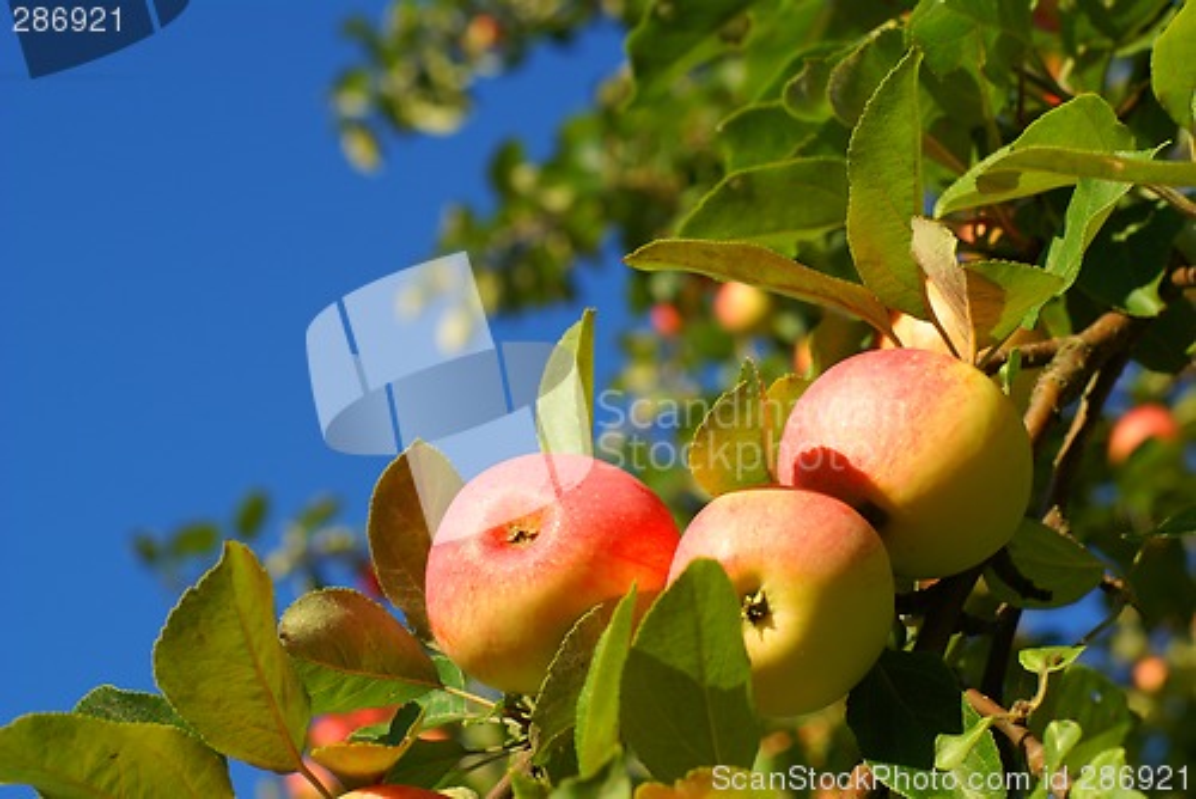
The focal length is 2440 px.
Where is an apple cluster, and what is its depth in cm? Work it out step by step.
Position in the image: (776, 546)
Edge pixels: (426, 604), (1029, 465)
Span in pixels = √((1029 − 426)² + (604 − 465)²) = 619 px
Real span ≈ 17.1 cm
Distance = focal length × real span / span in pixels = 2440 × 17.1 / 619 = 67.4 cm
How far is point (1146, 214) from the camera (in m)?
0.827
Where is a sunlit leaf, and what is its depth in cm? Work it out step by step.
Position in the image: (888, 190)
Edge pixels: (886, 302), (907, 53)
Span in pixels = √((907 − 886)² + (302 − 53)²) = 250 px
Real span ≈ 7.2 cm
Distance = focal length × real span / span in pixels = 2440 × 7.2 / 250 = 70.3 cm
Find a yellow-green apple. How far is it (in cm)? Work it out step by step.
Position in the image: (539, 560)
Edge pixels: (436, 639), (642, 484)
Span in pixels = √((642 − 436)² + (639 − 484)²) = 258 px
Real span ≈ 7.2 cm
Distance = focal length × real span / span in pixels = 2440 × 7.2 / 258 = 68.1 cm
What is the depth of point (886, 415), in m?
0.672
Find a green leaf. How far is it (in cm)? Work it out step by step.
Position in the image: (761, 273)
Edge pixels: (644, 245), (886, 309)
Span in pixels = √((886 − 644)² + (309 − 245)²) = 250 px
Real span ≈ 7.1 cm
Distance = focal length × real span / span in pixels = 2440 × 7.1 / 250 = 69.3 cm
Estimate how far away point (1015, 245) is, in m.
0.865
